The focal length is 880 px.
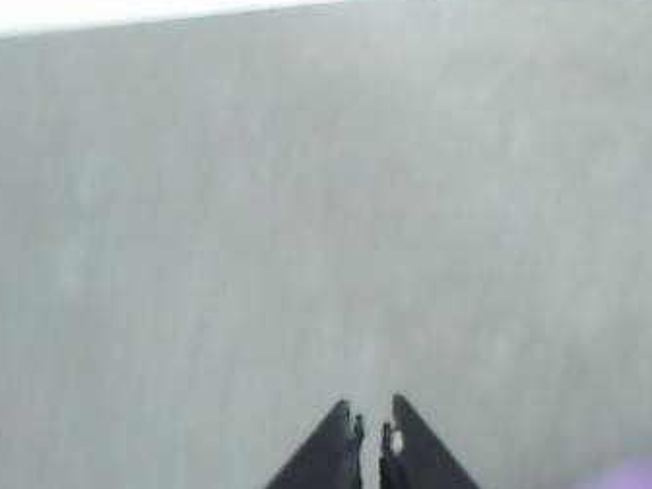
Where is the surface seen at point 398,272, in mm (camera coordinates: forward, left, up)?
(468, -39, -15)

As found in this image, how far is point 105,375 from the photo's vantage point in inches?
16.09

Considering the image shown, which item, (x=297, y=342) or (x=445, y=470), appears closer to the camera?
(x=445, y=470)

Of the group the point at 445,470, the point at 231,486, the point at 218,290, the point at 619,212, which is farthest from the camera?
the point at 619,212

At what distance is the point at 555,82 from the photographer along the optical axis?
2.056 feet

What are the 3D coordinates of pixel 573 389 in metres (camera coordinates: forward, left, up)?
(0.411, -0.116, -0.068)

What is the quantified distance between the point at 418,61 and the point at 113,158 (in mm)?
239

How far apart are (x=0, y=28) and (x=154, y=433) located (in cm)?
37.4

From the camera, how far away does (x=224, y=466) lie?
1.225 feet

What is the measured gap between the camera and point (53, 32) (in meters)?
0.649

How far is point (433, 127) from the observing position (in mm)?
576

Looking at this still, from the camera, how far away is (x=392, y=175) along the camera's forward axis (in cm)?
53.4

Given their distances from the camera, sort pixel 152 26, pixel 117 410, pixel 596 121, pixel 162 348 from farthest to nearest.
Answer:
pixel 152 26 > pixel 596 121 > pixel 162 348 > pixel 117 410

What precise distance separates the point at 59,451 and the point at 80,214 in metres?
0.157

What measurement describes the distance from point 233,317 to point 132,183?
12.4 cm

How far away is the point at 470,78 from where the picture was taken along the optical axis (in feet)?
2.054

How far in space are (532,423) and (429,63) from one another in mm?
327

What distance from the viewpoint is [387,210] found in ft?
1.668

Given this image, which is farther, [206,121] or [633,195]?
[206,121]

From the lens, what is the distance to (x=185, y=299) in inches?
17.61

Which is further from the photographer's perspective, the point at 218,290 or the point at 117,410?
the point at 218,290

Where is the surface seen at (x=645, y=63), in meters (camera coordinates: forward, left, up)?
(0.657, -0.242, 0.138)

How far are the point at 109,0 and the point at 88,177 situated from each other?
18.6 cm
